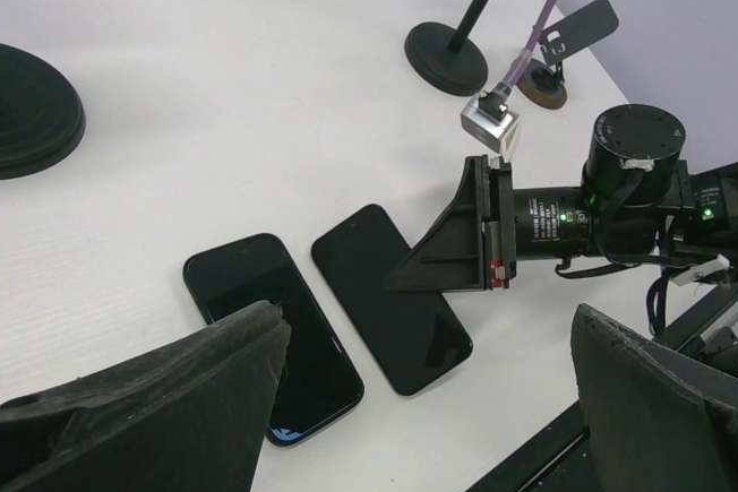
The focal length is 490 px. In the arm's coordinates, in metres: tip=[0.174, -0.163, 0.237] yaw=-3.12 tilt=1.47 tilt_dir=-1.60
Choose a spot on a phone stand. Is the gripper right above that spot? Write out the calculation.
Phone stand: at (19, 112)
Spot straight below the gripper: (281, 445)
Error right in the picture ≈ -0.218 m
Error up in the picture ≈ 0.195 m
Picture right, in the arm's axes = (cos(yaw), sin(yaw)) = (cos(-3.12), sin(-3.12)) = (-1.000, -0.022)
Picture up, in the arm's axes = (-sin(yaw), cos(yaw)) = (0.022, -1.000)
Move = error right × picture right + error up × picture up = -0.218 × (-1.000, -0.022) + 0.195 × (0.022, -1.000) = (0.222, -0.190) m
Target = tip + move = (0.174, -0.163) + (0.222, -0.190) = (0.396, -0.353) m
Distance to move = √(0.222² + (-0.190)²) = 0.292 m
Lined up (within 0.02 m)? 0.292 ≥ 0.02, so no
